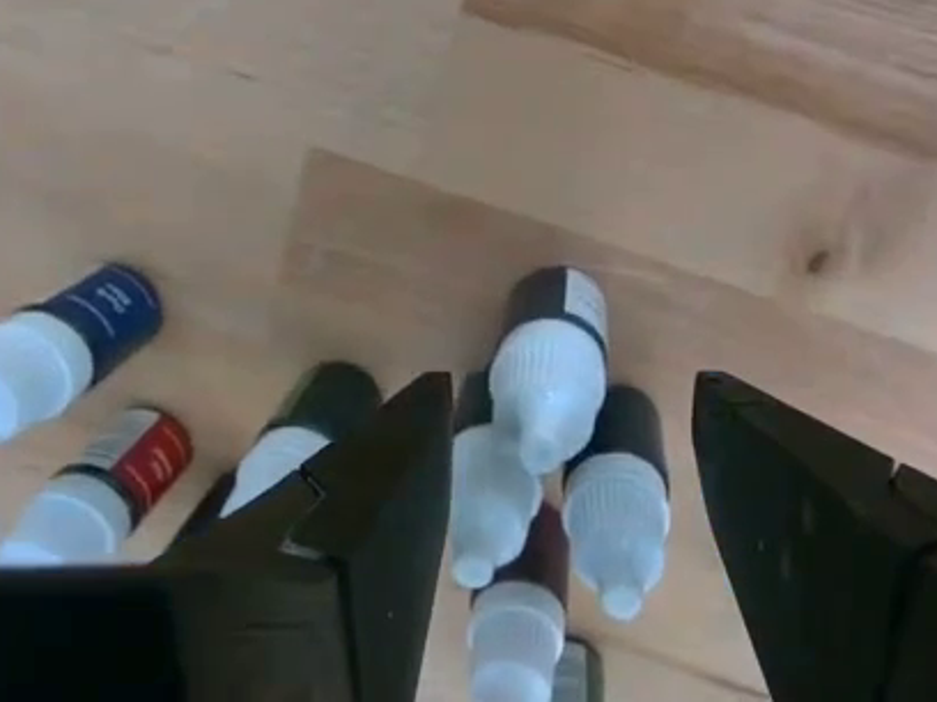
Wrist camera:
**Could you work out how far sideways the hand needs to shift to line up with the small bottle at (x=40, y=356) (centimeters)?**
Left by 8.7 centimeters.

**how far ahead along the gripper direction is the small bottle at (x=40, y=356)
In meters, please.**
~0.012 meters.

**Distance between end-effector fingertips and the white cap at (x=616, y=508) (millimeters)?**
~18 millimeters.

